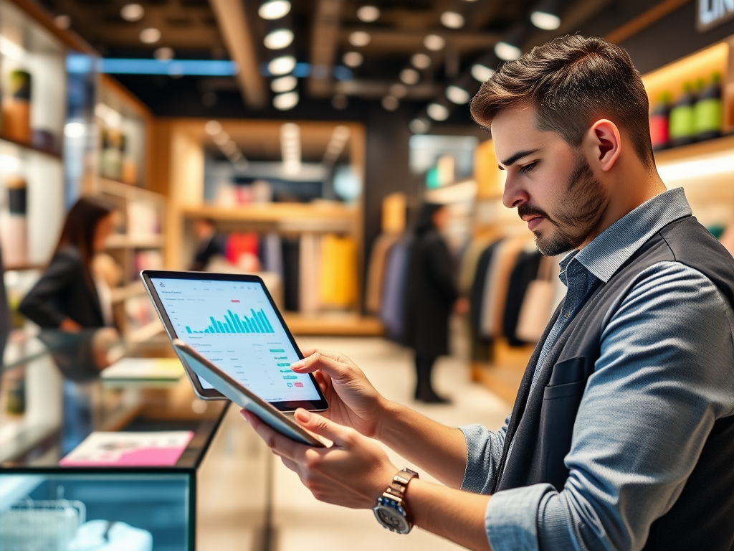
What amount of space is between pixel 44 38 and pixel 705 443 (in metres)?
4.75

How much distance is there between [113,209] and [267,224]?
6790 mm

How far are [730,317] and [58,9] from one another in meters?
8.20

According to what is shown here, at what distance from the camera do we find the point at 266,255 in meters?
9.91

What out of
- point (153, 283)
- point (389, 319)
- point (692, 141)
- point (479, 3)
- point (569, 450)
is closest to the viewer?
point (569, 450)

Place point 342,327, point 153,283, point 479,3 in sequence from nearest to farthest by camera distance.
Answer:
1. point 153,283
2. point 479,3
3. point 342,327

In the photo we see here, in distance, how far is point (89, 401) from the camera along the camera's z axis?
1901mm

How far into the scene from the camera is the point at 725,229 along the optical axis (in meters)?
3.58

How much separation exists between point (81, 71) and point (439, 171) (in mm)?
5837

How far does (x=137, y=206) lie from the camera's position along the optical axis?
7992mm

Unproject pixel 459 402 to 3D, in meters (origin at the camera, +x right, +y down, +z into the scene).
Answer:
(0.81, 1.10, 6.00)

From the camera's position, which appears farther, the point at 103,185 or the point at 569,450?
the point at 103,185

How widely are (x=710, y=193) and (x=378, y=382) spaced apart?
3678 millimetres

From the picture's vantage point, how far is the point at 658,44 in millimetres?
4078

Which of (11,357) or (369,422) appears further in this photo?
(11,357)

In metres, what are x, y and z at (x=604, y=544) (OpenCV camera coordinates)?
(0.29, 0.33, 0.84)

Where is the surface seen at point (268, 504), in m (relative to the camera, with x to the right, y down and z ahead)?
(-0.50, 1.17, 3.54)

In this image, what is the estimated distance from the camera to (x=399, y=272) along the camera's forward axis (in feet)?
25.1

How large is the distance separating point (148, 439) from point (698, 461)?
114 cm

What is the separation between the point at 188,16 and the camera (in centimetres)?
780

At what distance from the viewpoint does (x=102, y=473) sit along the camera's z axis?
1.35 m

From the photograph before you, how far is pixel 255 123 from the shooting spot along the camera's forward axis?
1020 cm

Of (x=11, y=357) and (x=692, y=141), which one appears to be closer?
(x=11, y=357)
